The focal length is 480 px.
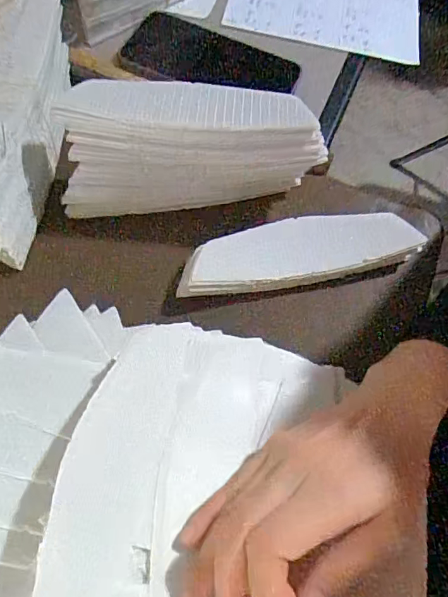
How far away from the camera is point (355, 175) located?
1579 millimetres

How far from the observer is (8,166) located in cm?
33.2

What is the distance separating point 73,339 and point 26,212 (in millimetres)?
110

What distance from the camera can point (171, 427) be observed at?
0.944ft

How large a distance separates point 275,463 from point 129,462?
82mm

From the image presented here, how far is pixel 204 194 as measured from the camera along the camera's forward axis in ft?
1.252

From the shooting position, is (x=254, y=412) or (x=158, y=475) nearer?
(x=158, y=475)

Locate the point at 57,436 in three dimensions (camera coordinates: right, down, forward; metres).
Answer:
(-0.102, 0.084, 0.297)

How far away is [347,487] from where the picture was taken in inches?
8.82

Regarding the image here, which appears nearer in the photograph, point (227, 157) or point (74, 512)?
point (74, 512)

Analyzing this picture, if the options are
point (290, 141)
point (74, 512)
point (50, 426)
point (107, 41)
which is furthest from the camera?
point (107, 41)

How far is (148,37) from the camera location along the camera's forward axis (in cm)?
42.6

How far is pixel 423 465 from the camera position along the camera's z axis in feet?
0.888

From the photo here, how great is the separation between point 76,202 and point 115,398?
6.56 inches

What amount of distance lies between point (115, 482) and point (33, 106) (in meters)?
0.272

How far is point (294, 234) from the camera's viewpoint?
0.376 m

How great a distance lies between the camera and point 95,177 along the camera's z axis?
1.174ft

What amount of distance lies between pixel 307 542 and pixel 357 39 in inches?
18.28

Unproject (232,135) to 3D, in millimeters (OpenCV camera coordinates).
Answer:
(6, -114, 328)

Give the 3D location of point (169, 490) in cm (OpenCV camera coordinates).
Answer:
(-3.0, 10.5, 26.7)

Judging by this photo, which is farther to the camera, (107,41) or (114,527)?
(107,41)

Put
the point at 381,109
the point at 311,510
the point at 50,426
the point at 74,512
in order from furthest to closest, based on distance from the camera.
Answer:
the point at 381,109 > the point at 50,426 > the point at 74,512 > the point at 311,510

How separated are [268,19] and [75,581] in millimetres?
507
